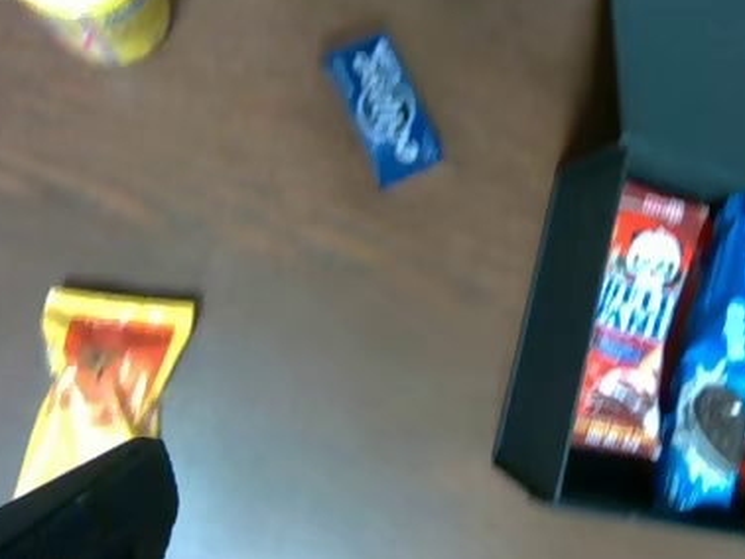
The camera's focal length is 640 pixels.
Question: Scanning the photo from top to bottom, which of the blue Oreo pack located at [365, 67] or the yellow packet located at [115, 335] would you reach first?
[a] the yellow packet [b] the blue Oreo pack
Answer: b

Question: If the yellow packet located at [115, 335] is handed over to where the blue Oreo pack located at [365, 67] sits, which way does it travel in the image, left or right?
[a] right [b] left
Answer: a

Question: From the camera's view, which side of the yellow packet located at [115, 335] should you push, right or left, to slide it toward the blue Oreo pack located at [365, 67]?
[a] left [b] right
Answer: a

